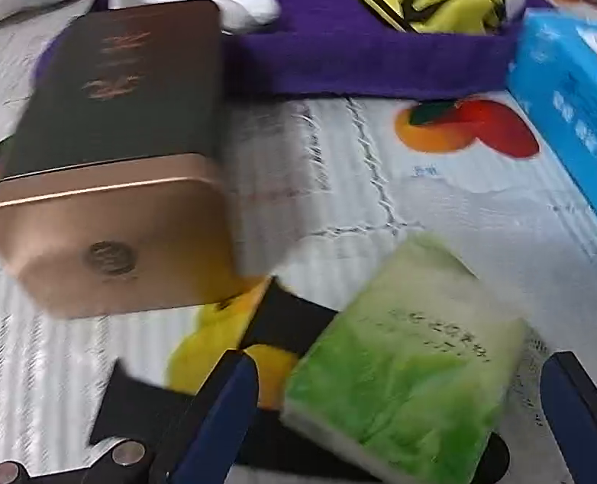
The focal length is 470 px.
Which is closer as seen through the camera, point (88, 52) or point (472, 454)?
point (472, 454)

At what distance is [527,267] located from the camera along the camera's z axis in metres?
0.182

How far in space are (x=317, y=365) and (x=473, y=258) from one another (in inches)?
3.76

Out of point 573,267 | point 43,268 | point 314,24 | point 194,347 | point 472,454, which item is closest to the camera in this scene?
point 472,454

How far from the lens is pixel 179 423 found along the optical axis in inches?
3.32

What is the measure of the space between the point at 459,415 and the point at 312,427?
0.129ft

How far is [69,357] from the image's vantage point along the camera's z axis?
155 mm

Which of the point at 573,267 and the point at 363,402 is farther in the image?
the point at 573,267

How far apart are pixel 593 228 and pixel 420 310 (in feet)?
0.424

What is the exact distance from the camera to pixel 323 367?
122 mm

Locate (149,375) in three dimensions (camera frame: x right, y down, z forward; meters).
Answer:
(-0.053, 0.045, 0.153)

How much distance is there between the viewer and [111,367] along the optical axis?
6.05 inches

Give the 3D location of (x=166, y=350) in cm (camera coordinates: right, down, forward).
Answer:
(-4.8, 3.7, 15.9)

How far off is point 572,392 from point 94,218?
0.429 ft

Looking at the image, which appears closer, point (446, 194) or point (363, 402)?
point (363, 402)

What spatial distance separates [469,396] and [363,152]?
0.137m

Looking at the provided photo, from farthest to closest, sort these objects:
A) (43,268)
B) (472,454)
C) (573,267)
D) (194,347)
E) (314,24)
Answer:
(314,24) > (573,267) > (194,347) > (43,268) > (472,454)

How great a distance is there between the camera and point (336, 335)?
12.9 centimetres

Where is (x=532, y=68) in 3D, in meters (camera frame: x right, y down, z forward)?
(0.128, -0.099, 0.228)

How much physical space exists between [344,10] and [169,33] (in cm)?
18.5

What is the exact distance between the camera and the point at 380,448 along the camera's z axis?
0.109 metres

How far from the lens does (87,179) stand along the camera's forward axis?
123 mm

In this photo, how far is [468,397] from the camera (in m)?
0.117
